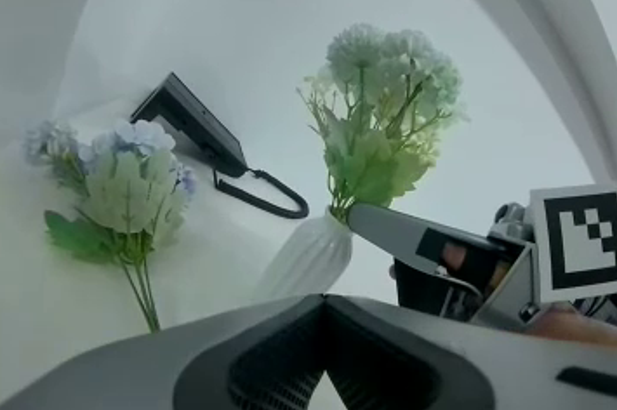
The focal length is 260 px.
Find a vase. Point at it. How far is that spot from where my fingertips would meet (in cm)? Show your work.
Where the fingertips would meet: pixel (339, 289), depth ≈ 11.0 cm
Vase: pixel (315, 256), depth ≈ 21.1 cm
Ahead = object depth − fingertip depth = 21.1 − 11.0 = 10.1 cm
Right of the fingertips ≈ -1.3 cm
Down from the fingertips ≈ 1.9 cm
Distance = √(ahead² + right² + down²) = √(10.1² + (-1.3)² + 1.9²) = 10.4 cm
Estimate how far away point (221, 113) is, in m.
0.497
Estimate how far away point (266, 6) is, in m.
0.431
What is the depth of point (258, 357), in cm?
6.7
